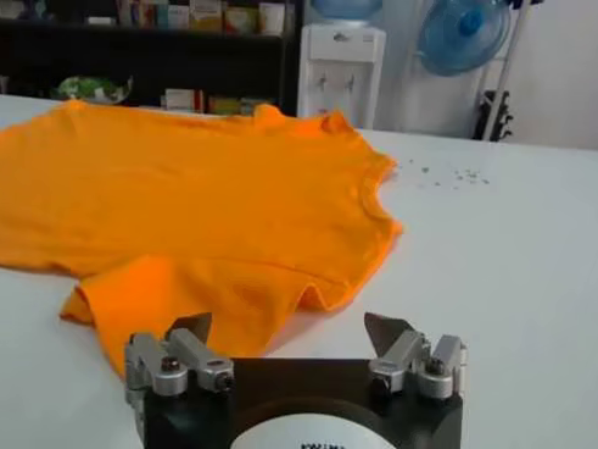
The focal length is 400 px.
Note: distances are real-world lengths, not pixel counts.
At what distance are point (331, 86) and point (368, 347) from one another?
1405mm

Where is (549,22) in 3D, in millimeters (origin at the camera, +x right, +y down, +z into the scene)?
(988, -797, 1645)

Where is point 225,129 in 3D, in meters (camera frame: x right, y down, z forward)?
(-0.111, -0.142, 0.595)

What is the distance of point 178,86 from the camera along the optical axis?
6.342ft

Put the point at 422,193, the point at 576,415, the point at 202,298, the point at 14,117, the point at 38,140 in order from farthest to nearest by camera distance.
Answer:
1. the point at 14,117
2. the point at 38,140
3. the point at 422,193
4. the point at 202,298
5. the point at 576,415

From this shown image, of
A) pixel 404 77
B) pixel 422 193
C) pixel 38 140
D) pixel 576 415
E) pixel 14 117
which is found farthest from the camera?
pixel 404 77

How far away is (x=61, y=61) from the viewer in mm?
1969

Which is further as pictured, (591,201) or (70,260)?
(591,201)

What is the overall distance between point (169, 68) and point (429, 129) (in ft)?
4.170

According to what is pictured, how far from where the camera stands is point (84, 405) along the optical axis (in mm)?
197

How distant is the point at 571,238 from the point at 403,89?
4.940 feet

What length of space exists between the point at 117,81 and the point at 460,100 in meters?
1.660

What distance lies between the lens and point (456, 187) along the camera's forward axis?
1.543 feet

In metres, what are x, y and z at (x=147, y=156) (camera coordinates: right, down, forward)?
(-0.193, -0.086, 0.495)

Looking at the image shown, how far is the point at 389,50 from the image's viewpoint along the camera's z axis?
63.03 inches

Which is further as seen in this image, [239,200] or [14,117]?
[14,117]

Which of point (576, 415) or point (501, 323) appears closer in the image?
point (576, 415)

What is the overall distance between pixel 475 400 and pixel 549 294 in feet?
0.435

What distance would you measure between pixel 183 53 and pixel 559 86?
1.661 meters

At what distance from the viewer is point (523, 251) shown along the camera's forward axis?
0.357 metres

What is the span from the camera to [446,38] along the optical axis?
53.52 inches

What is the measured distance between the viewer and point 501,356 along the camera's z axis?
25.0 centimetres

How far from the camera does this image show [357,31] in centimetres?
141.4
